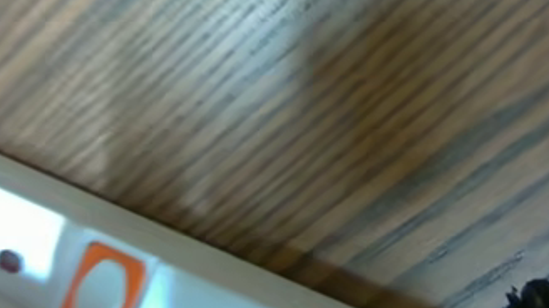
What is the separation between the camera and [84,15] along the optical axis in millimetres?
138

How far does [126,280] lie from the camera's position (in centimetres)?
12.8

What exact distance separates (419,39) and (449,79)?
1.2 cm

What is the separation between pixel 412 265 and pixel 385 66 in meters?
0.050

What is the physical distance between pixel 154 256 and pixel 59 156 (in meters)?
0.043

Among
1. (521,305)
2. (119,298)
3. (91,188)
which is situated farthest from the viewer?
(91,188)

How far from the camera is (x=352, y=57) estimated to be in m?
0.130

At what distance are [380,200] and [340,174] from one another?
1.2cm

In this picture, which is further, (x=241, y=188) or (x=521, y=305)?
(x=241, y=188)

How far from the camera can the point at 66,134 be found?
145 mm

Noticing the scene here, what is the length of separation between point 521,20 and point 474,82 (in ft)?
0.057

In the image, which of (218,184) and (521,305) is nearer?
(521,305)

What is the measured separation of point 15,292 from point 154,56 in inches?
2.57

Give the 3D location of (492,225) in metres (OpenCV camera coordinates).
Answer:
(0.052, 0.017, 0.134)

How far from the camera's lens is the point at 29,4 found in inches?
5.47

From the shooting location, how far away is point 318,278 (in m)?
0.144

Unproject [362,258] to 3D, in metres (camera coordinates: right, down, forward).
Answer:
(0.022, 0.026, 0.141)

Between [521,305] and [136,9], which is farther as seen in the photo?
[136,9]

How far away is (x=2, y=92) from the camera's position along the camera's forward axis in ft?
0.477

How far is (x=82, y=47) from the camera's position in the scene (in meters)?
0.139

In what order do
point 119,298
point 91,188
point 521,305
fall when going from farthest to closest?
point 91,188 > point 119,298 > point 521,305

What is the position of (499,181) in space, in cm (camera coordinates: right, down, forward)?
(5.3, 0.6, 13.2)

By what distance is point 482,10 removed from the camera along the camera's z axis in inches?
4.89
